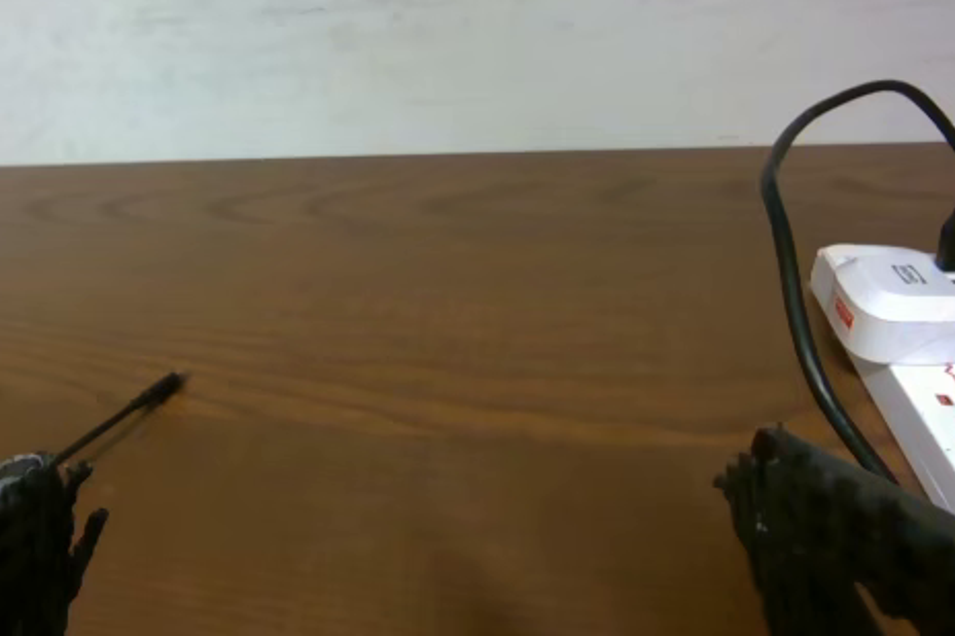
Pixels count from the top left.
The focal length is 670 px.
**Relative to my fingertips, how far to the side is the white adapter near (x=931, y=326)? Report lengths in inches.**
9.4 to the right

**Find the depth of the white adapter near (x=931, y=326). Report lengths in inches. Digits only.**
11.4

